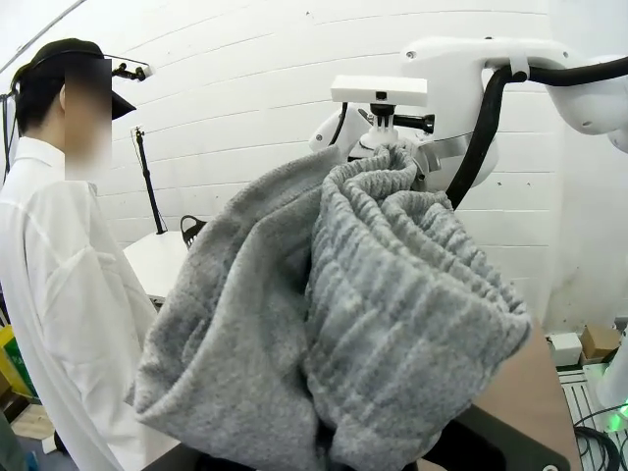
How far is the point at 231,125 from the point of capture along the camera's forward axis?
70.04 inches

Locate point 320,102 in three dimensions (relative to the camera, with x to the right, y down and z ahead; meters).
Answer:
(0.037, -0.658, 1.617)

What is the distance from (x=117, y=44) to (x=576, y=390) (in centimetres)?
265.9

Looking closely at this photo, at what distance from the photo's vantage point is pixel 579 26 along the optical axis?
1123mm

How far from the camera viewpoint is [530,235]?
1523 mm

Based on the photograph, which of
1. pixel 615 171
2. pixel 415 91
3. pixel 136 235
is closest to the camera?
pixel 415 91

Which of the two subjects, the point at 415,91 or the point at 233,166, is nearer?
the point at 415,91

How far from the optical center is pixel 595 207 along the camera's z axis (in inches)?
52.83

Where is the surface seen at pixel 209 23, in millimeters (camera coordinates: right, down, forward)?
(-544, -1141, 1572)

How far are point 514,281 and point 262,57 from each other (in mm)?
1715

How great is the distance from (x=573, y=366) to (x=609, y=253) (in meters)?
0.621

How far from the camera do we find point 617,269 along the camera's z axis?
4.556 ft

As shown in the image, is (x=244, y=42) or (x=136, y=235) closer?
(x=244, y=42)

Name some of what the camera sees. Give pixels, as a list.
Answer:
- bunched ribbed waistband (392, 295)

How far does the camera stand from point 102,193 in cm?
221.8

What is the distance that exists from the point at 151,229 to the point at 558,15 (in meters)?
2.680

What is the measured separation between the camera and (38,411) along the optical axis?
1683 mm

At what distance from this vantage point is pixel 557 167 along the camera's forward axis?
1364 mm
